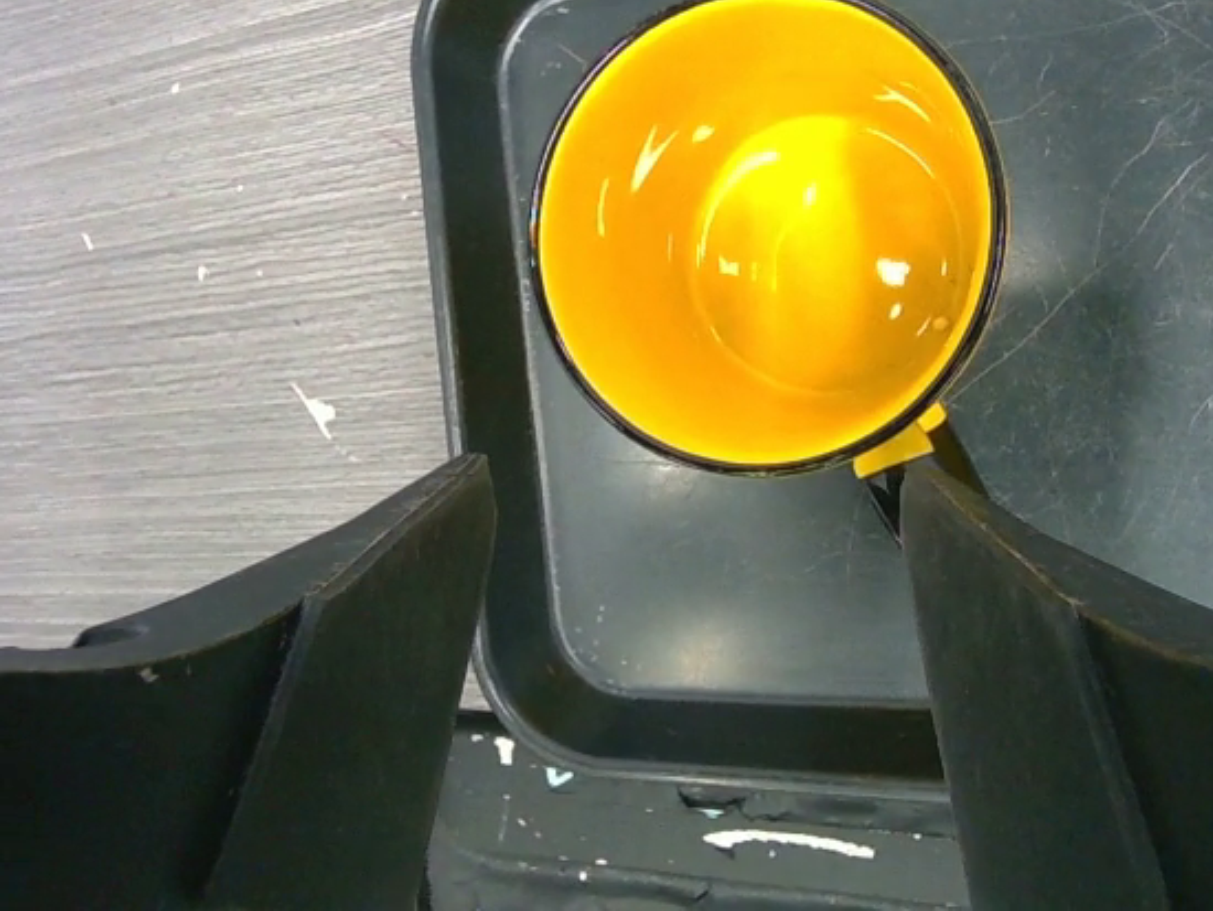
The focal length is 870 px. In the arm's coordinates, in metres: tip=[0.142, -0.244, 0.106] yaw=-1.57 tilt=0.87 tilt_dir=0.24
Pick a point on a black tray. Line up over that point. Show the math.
Black tray: at (1174, 27)
Spot straight below the gripper: (708, 475)
Offset right in the image ≈ 0.093 m
Offset up in the image ≈ 0.100 m
Image right, in the arm's axes = (cos(yaw), sin(yaw)) = (cos(-1.57), sin(-1.57)) = (0.001, -1.000)
Image up, in the arm's axes = (-sin(yaw), cos(yaw)) = (1.000, 0.001)
Move = offset right × image right + offset up × image up = 0.093 × (0.001, -1.000) + 0.100 × (1.000, 0.001) = (0.100, -0.093) m
Goal = tip + move = (0.142, -0.244) + (0.100, -0.093) = (0.242, -0.337) m
Distance to move = √(0.100² + (-0.093)²) = 0.137 m
Lined up already (within 0.02 m)? 0.137 ≥ 0.02, so no
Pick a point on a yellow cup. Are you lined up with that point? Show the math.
Yellow cup: at (761, 336)
Spot straight below the gripper: (708, 475)
Offset right in the image ≈ -0.002 m
Offset up in the image ≈ 0.026 m
Image right, in the arm's axes = (cos(yaw), sin(yaw)) = (cos(-1.57), sin(-1.57)) = (0.001, -1.000)
Image up, in the arm's axes = (-sin(yaw), cos(yaw)) = (1.000, 0.001)
Move = offset right × image right + offset up × image up = -0.002 × (0.001, -1.000) + 0.026 × (1.000, 0.001) = (0.026, 0.002) m
Goal = tip + move = (0.142, -0.244) + (0.026, 0.002) = (0.168, -0.242) m
Distance to move = √(0.026² + 0.002²) = 0.026 m
Lined up (within 0.02 m)? 0.026 ≥ 0.02, so no
